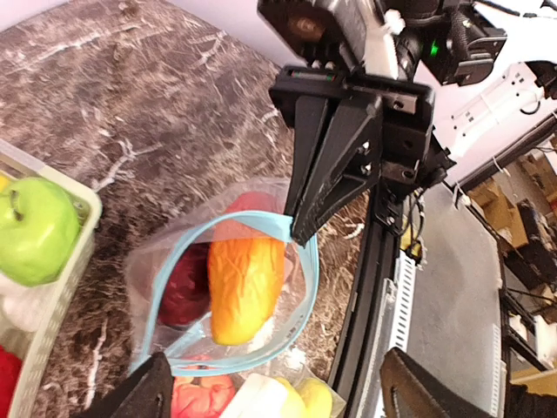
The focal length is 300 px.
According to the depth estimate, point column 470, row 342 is 0.461 m from the camera.
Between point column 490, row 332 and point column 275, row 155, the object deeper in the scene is point column 490, row 332.
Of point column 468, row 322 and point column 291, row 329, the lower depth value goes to point column 291, row 329.
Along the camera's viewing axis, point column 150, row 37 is 0.446 m out.
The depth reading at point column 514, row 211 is 2.707 m.
